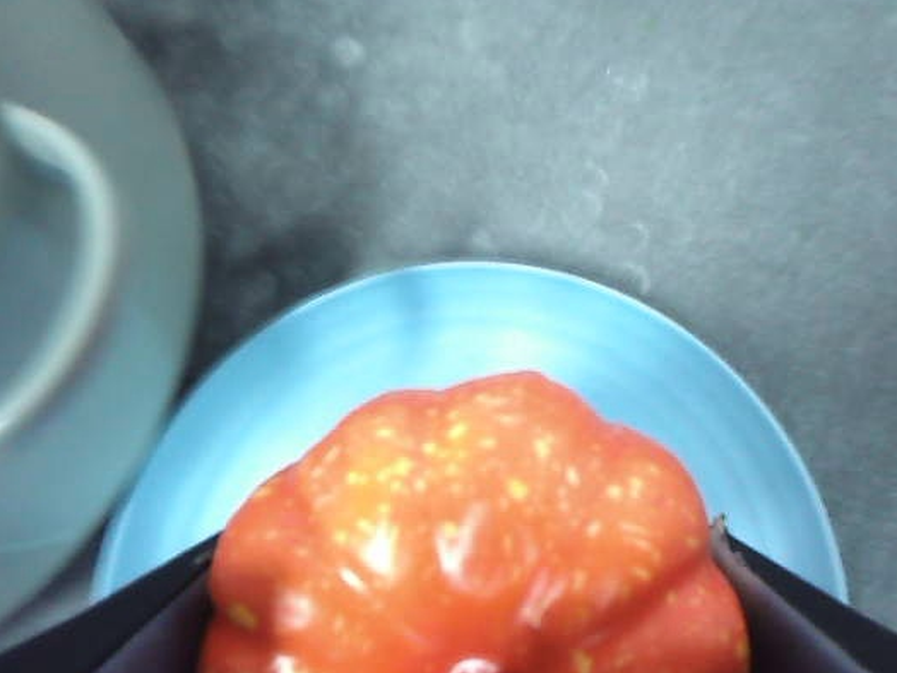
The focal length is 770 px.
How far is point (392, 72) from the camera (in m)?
0.28
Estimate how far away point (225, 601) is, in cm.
10.3
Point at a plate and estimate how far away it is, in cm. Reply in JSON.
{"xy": [427, 326], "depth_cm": 24.3}
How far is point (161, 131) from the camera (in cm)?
22.3
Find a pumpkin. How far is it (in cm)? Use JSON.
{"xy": [476, 583], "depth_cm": 9.3}
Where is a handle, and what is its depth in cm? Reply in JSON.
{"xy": [95, 249], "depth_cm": 13.6}
